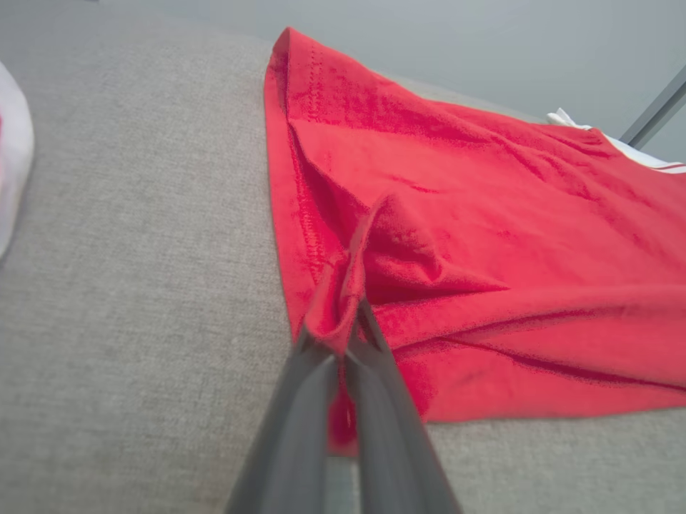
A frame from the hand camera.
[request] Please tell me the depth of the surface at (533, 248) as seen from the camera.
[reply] about 17.3 cm
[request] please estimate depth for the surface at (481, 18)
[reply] about 54.8 cm
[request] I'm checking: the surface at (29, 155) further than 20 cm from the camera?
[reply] no
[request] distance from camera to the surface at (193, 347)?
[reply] about 10.8 cm
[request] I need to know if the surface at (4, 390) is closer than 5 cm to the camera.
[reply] no
